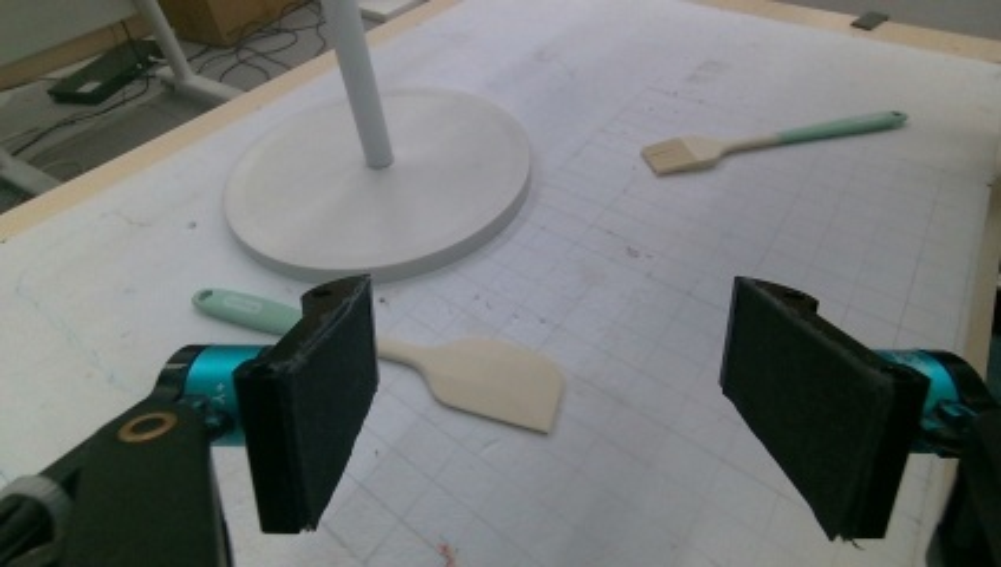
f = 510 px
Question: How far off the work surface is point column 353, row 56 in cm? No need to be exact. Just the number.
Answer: 9

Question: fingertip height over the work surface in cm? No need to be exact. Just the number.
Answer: 12

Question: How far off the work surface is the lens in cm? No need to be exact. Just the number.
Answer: 21

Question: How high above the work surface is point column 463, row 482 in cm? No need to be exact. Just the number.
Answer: 0

